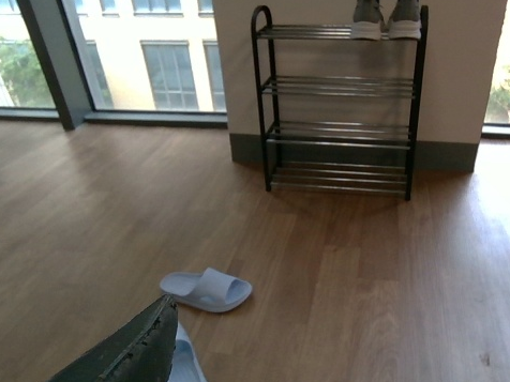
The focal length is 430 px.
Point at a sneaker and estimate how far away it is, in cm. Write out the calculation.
Pixel: (368, 18)
Opposite edges: (354, 13), (381, 15)
Apparent span = √((381 − 354)² + (15 − 13)²) = 27 px
Physical span ≈ 7.5 cm
Distance = focal length × physical span ÷ apparent span = 430 × 7.5 ÷ 27 = 119.4 cm
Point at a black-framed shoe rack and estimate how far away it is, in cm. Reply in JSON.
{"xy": [375, 177], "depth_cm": 145.5}
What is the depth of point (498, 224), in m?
1.22
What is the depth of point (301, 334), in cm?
87.3
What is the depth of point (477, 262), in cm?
107.1
